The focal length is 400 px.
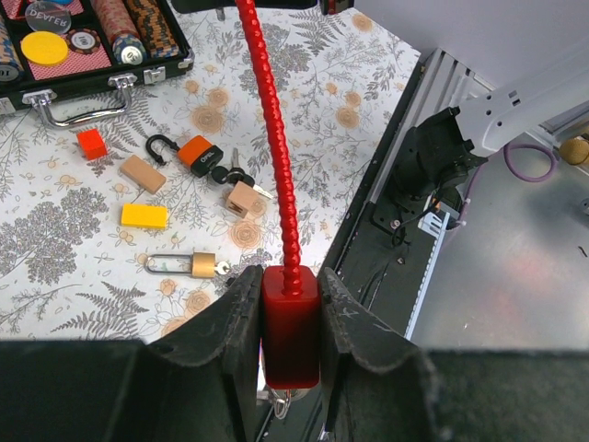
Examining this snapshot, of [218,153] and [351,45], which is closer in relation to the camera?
[218,153]

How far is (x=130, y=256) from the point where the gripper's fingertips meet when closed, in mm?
362

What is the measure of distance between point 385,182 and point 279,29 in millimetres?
308

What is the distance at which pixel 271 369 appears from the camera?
0.121 m

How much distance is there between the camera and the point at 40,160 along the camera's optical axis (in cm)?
46.4

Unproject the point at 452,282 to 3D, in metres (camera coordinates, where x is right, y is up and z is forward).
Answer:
(0.233, -0.090, 0.582)

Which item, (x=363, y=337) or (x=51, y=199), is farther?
(x=51, y=199)

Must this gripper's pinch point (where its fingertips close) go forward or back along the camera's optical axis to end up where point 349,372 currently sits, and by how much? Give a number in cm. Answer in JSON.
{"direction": "back", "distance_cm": 8.3}

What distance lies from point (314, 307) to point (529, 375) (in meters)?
0.087

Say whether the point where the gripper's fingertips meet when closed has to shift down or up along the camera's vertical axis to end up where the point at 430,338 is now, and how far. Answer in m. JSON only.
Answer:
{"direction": "down", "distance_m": 0.140}

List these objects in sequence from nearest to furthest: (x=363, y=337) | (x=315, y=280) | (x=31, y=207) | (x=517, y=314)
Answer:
(x=363, y=337) → (x=315, y=280) → (x=31, y=207) → (x=517, y=314)

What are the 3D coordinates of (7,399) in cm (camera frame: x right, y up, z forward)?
(-2.3, -1.4, 3.1)

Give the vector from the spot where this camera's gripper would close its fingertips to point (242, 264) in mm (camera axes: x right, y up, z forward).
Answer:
(-63, -34, 346)

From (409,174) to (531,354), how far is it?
1.834ft

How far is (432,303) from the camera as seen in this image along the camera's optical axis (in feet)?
1.830

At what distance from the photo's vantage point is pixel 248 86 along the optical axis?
1.943 ft

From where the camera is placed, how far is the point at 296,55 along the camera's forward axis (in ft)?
2.104

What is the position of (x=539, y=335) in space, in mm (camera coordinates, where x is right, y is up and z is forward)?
(377, -176, 601)

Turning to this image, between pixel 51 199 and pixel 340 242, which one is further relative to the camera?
pixel 340 242

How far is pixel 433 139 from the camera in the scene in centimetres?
49.9

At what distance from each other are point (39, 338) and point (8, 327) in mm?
31

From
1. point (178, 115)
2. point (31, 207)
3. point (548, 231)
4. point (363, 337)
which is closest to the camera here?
point (363, 337)

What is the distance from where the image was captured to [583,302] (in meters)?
0.651

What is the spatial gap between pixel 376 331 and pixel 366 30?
73.5 cm

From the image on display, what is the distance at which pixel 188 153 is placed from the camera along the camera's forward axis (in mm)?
505

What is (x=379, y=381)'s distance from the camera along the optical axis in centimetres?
4.6

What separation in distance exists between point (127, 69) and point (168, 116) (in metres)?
0.074
